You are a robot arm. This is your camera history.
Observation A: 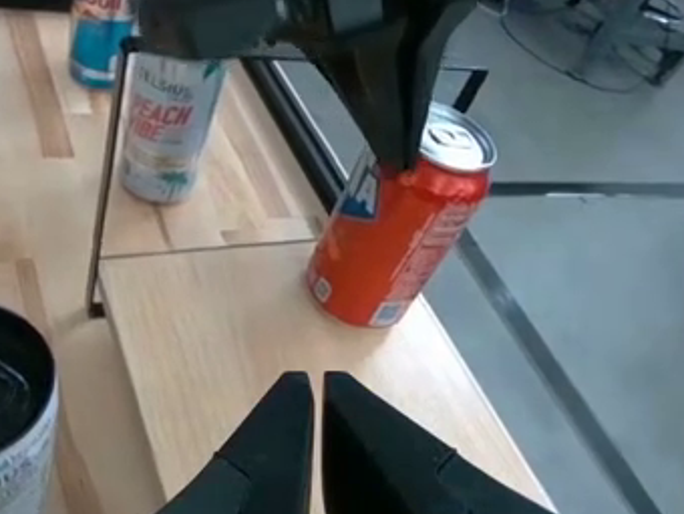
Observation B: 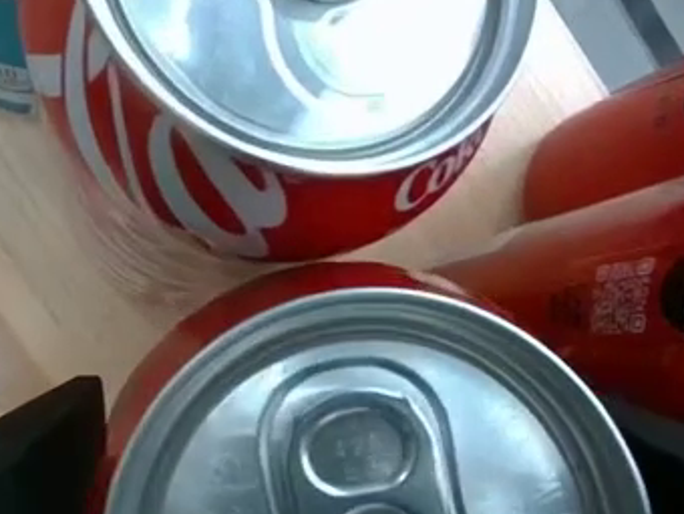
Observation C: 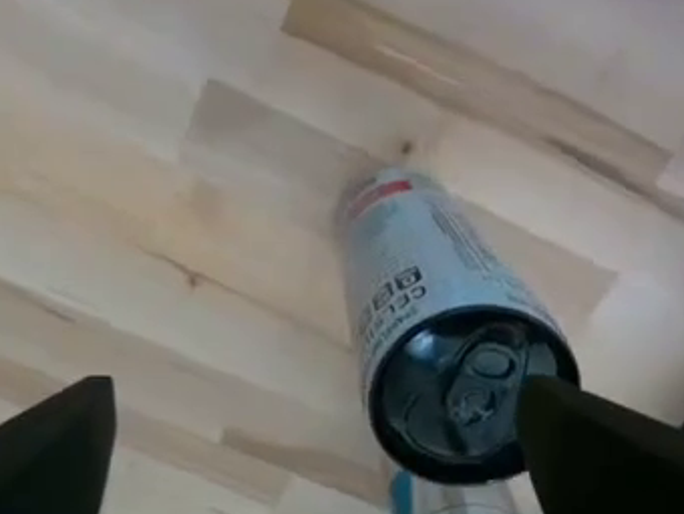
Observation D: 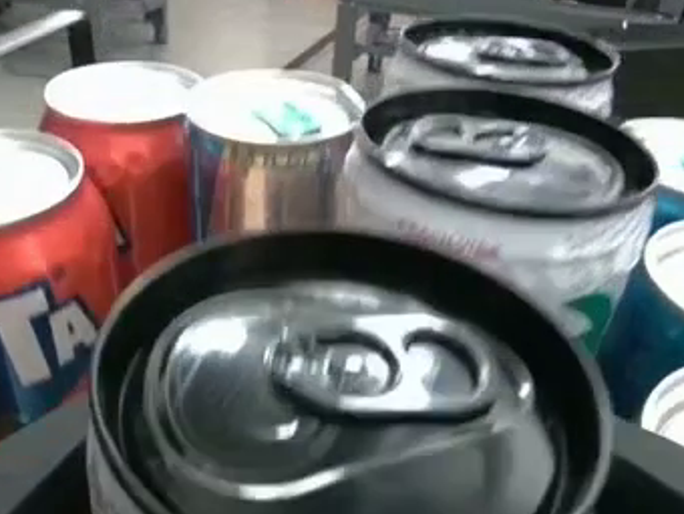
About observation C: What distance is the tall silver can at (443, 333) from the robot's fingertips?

Looks like 6.4 cm.

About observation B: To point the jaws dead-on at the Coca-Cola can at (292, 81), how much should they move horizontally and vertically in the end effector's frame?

Jog 0.8 cm left and 5.3 cm up.

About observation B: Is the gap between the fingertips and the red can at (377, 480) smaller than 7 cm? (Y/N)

Y

